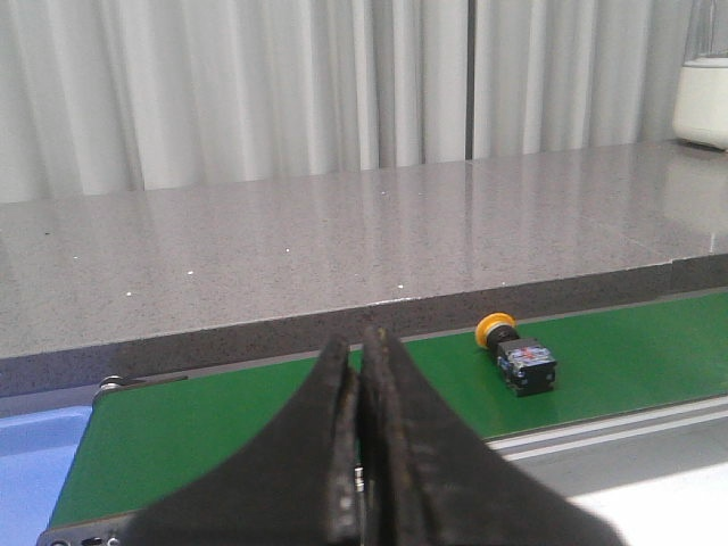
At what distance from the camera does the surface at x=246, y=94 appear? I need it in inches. about 42.4in
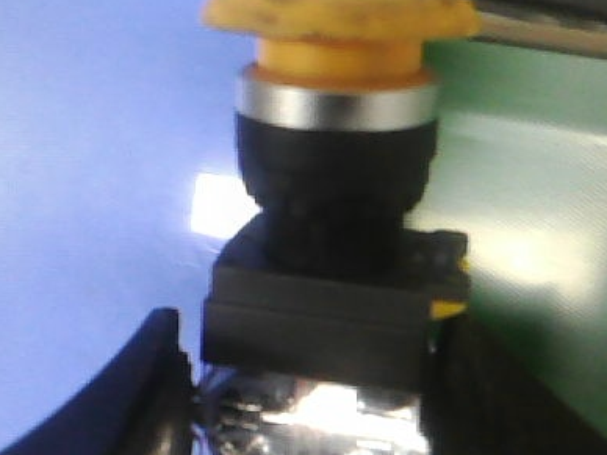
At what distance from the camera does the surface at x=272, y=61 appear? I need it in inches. about 4.1in
